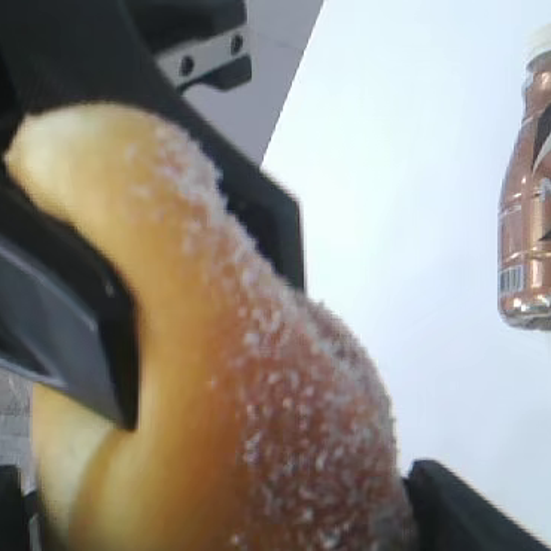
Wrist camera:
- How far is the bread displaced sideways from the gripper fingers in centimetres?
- Right 0.2 cm.
